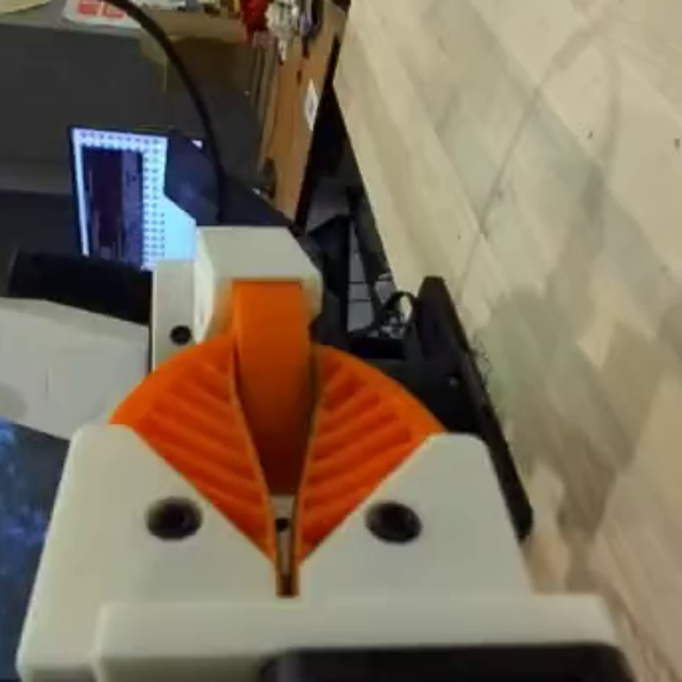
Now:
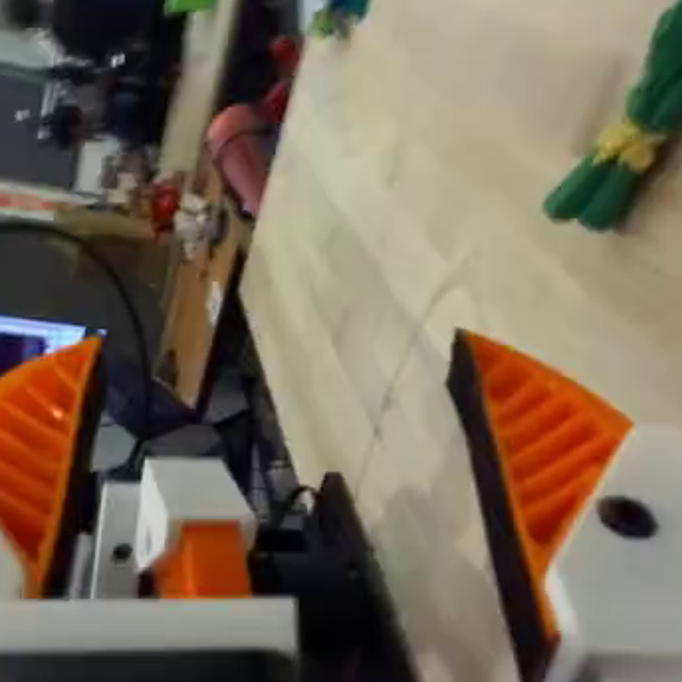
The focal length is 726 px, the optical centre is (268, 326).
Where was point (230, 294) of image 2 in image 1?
[327, 90]
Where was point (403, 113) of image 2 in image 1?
out of view
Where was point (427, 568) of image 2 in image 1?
[535, 374]
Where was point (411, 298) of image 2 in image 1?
[529, 61]
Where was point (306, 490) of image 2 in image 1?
[403, 296]
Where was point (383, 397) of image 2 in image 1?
[491, 185]
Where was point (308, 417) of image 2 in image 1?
[406, 217]
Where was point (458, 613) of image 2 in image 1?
[570, 422]
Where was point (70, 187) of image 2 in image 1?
out of view
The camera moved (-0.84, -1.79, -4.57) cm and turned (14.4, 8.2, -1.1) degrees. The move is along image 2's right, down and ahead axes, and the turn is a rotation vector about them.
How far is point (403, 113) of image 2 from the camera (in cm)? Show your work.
Match in image 1: out of view, so can't triangulate
Estimated depth ≈ 53.0 cm
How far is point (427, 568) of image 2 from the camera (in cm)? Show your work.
Match in image 1: (535, 374)
Lens distortion: small
Corrected for the turn = (535, 374) rotated by (-14.4, -8.2, 1.1) degrees = (429, 563)
Parallax in y = 563 - 568 = -5 px, too small to triangulate
Estimated depth ≈ 42.3 cm
